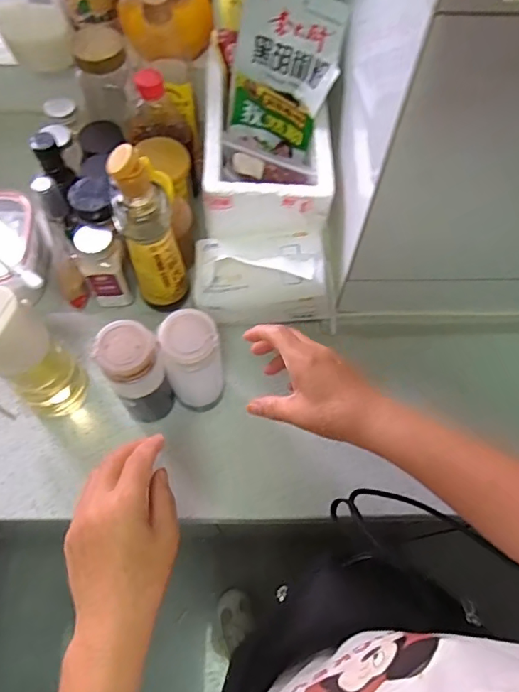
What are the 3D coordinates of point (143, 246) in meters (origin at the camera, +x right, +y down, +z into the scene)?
(-0.129, -0.110, 0.561)

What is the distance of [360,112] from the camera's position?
59.7 centimetres

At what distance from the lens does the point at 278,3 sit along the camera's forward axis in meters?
0.585

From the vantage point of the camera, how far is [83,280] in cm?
63.2

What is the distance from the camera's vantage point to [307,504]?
23.75 inches

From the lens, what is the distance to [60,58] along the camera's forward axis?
685 mm

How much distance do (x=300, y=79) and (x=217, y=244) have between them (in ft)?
0.751

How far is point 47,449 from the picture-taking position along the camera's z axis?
604 mm

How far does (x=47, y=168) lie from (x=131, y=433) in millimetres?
337

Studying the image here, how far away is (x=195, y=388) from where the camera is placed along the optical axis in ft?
1.918

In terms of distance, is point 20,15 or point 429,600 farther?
point 20,15

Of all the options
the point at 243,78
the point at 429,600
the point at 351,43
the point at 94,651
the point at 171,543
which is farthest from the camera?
the point at 243,78

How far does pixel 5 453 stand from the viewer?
601mm

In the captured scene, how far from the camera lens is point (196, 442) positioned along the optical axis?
2.011 feet

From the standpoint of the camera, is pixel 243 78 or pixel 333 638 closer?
pixel 333 638

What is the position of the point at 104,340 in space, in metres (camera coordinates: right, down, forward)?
(-0.147, -0.005, 0.480)

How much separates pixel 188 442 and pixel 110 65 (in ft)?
1.572

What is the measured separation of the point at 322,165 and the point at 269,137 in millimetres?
129

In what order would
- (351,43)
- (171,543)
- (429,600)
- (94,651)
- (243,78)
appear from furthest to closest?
(243,78) → (351,43) → (429,600) → (171,543) → (94,651)

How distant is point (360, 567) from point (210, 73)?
583mm

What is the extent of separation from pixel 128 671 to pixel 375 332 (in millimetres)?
489

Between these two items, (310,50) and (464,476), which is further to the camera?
(310,50)

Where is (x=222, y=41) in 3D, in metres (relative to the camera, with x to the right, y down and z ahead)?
(-0.046, -0.384, 0.639)
